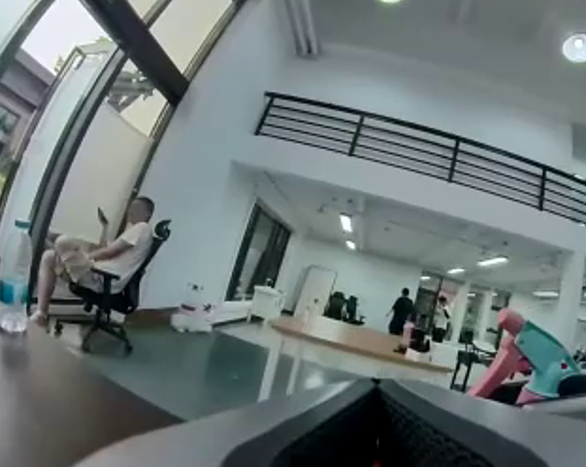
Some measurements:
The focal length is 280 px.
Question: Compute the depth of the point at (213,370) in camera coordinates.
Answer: The camera is 2631mm from the point at (213,370).

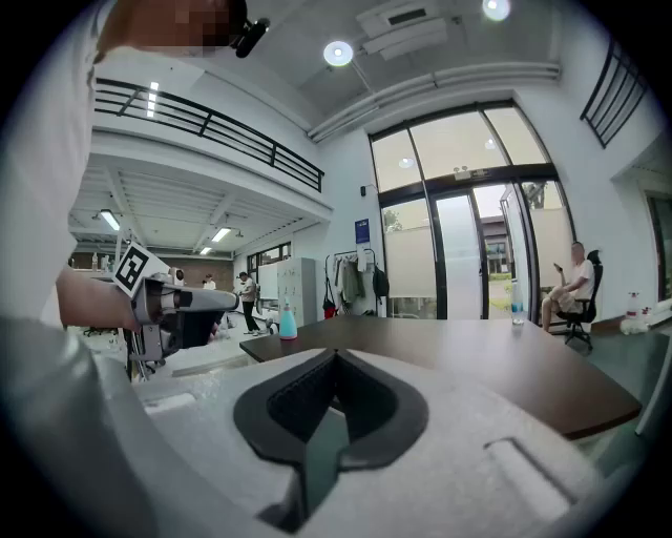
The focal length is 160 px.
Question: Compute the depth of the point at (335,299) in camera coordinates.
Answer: The camera is 2957mm from the point at (335,299).

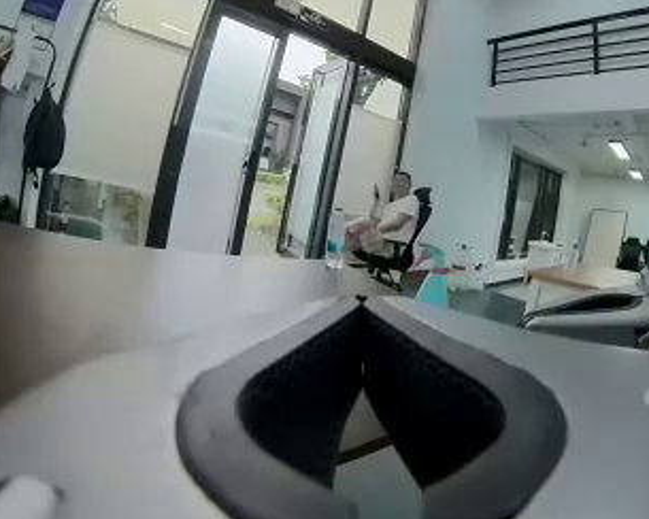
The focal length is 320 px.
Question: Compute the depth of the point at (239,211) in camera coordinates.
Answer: The camera is 2896mm from the point at (239,211).

